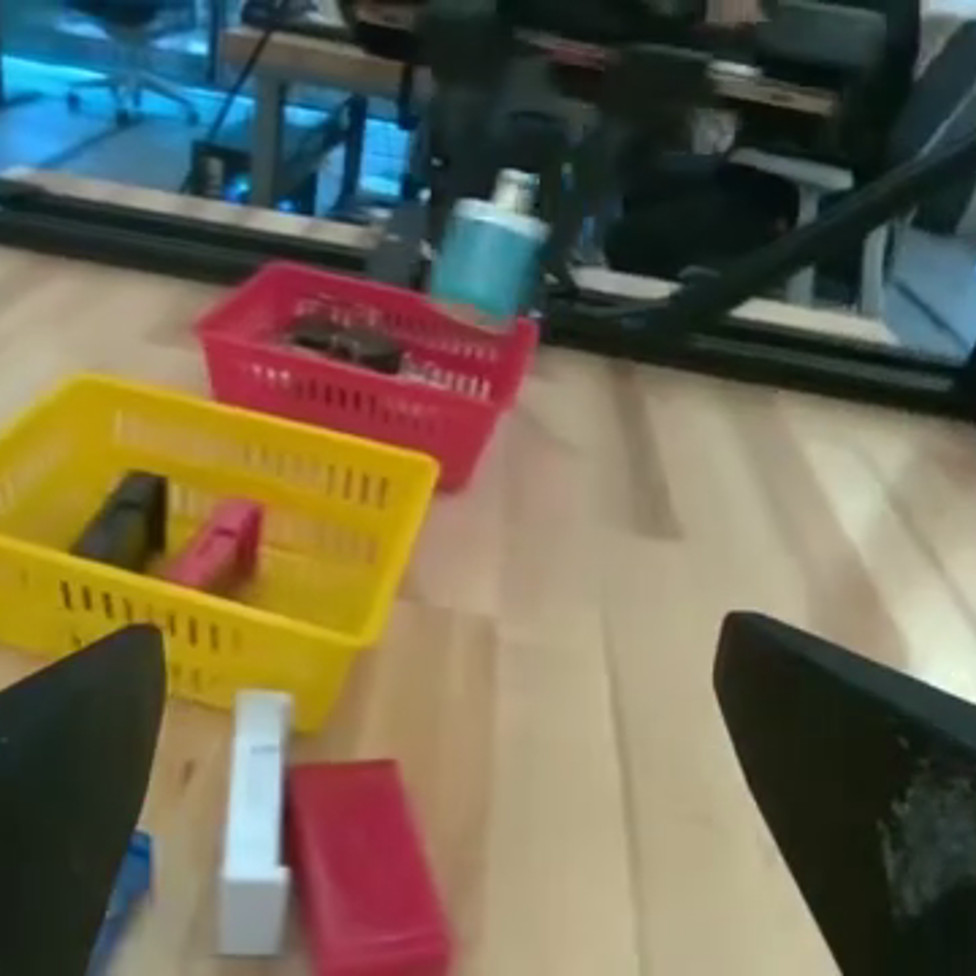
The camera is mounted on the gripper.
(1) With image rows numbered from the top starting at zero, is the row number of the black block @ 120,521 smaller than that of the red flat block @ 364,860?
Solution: Yes.
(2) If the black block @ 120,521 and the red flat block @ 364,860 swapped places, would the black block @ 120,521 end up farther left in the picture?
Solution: No.
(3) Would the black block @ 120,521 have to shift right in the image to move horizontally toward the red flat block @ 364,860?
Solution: Yes.
